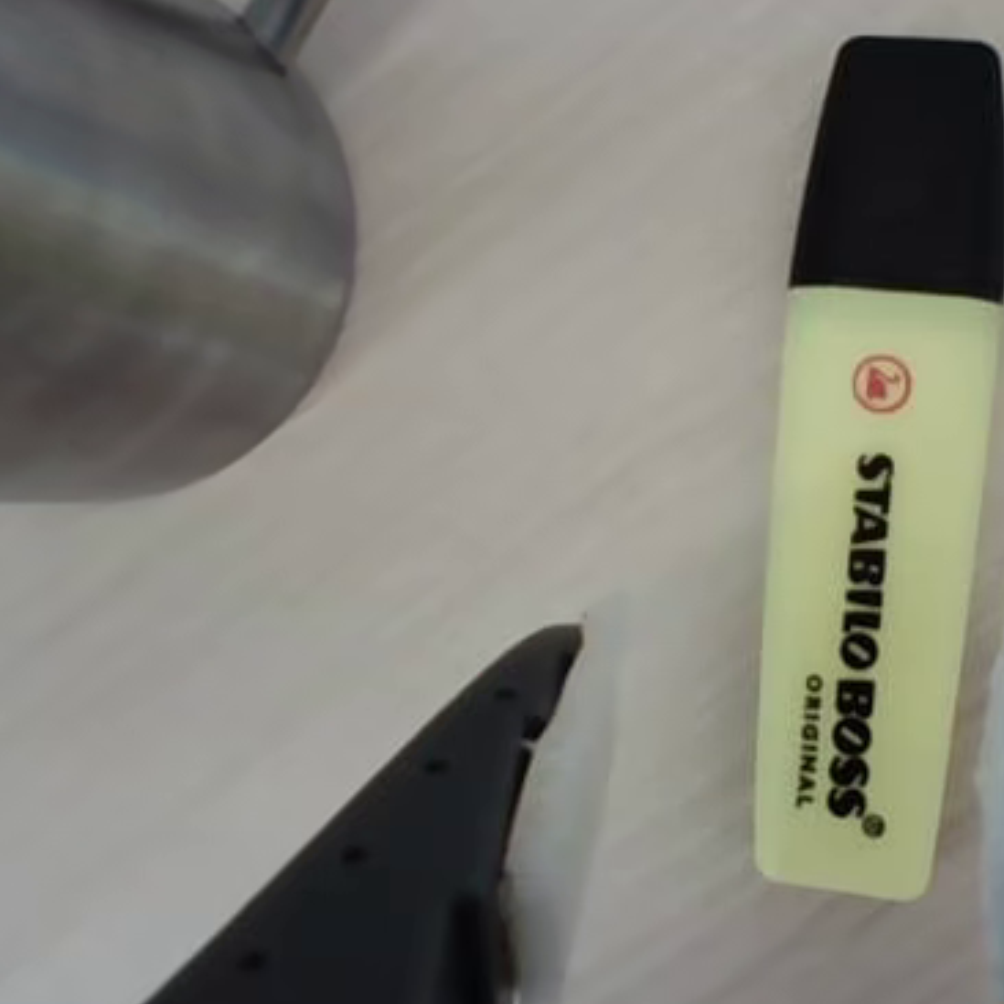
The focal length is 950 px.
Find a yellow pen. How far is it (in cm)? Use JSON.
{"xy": [901, 251], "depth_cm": 12.8}
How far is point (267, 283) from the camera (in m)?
0.134
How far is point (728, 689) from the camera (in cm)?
15.5
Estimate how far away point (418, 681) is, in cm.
16.3
